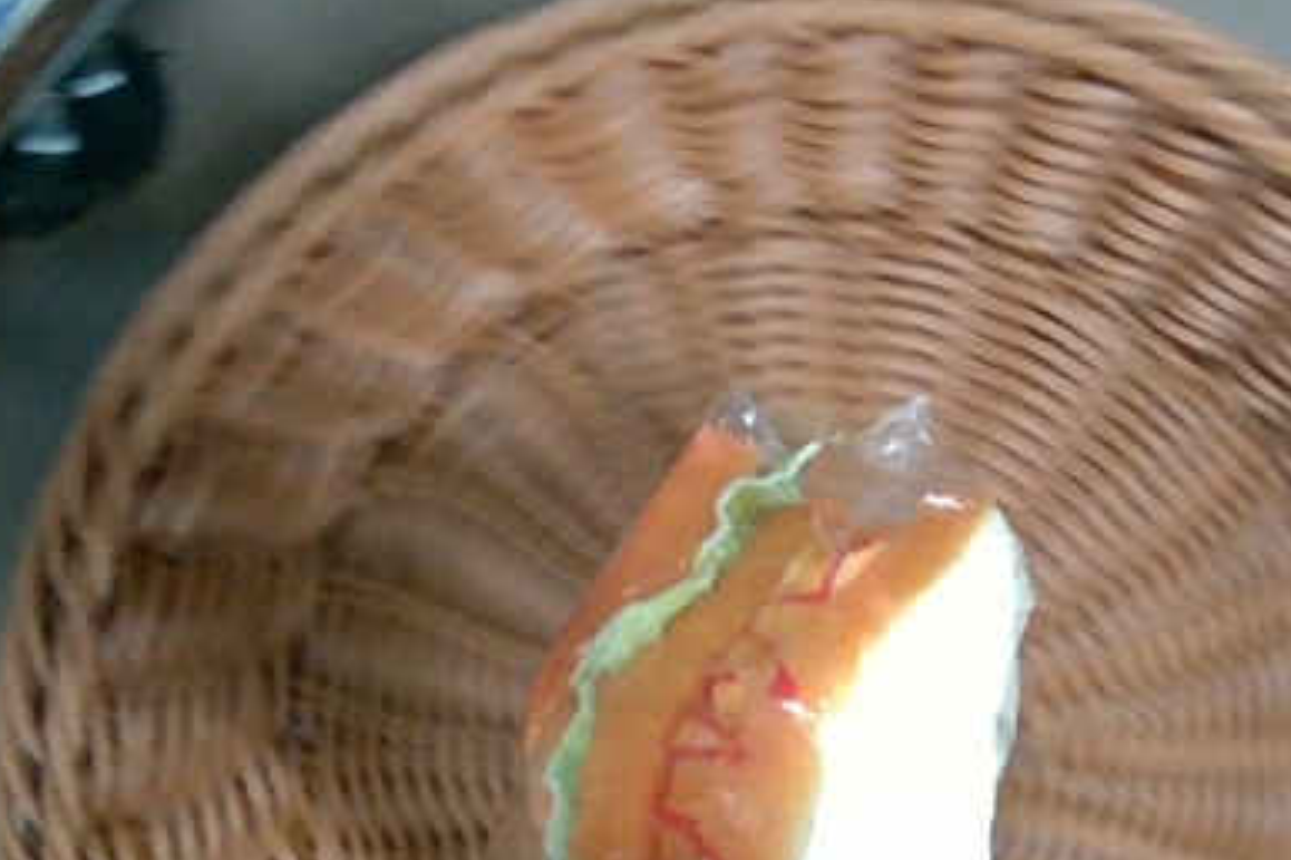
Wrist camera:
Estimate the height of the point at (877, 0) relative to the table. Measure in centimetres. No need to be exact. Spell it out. Five centimetres.
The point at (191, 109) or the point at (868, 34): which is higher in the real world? The point at (868, 34).
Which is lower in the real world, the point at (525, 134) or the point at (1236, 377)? The point at (1236, 377).
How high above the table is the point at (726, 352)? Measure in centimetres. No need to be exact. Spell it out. Two centimetres.
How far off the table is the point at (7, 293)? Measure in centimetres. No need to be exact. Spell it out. Zero centimetres.
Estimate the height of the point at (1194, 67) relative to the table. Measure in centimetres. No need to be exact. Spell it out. Five centimetres.
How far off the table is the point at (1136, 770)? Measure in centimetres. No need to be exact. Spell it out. Two centimetres.
